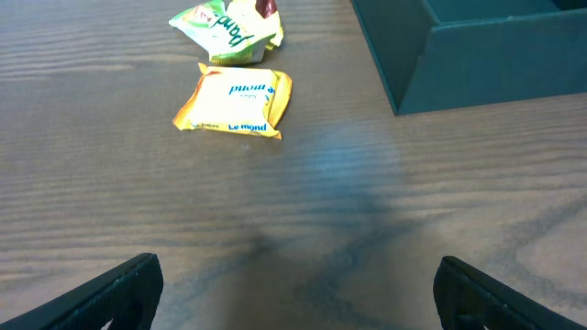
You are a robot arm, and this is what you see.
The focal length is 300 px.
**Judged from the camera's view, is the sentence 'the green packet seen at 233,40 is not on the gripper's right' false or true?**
true

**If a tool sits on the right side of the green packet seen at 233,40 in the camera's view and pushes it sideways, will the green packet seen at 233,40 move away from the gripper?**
yes

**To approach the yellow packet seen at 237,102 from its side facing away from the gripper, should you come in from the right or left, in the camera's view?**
left

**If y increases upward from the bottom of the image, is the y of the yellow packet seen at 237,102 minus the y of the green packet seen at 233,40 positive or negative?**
negative

